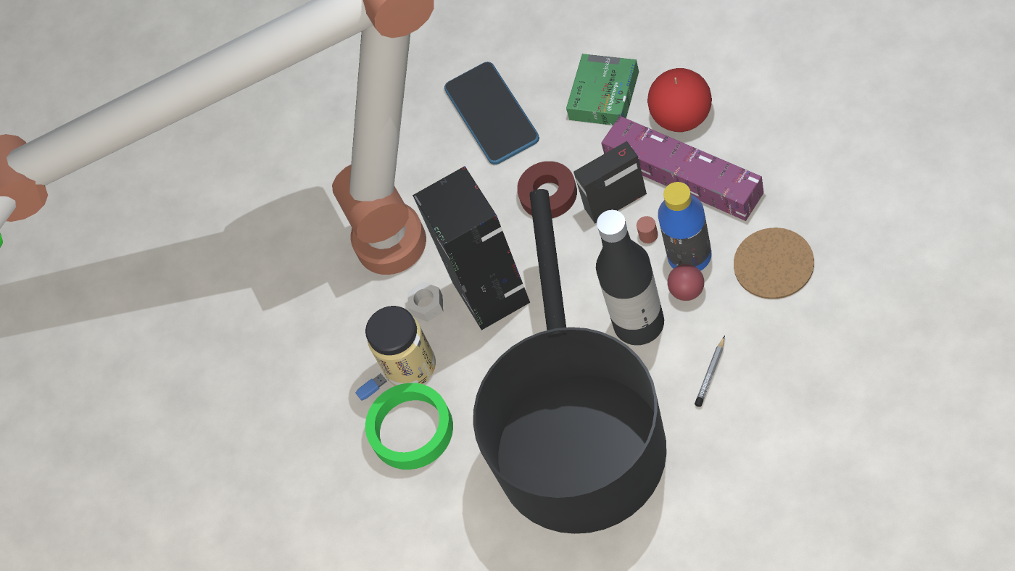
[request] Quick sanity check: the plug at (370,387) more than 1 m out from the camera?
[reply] yes
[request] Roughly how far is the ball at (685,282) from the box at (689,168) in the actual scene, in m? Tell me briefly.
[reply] Estimated: 0.15 m.
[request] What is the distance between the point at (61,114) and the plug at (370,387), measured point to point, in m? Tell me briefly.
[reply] About 0.63 m.
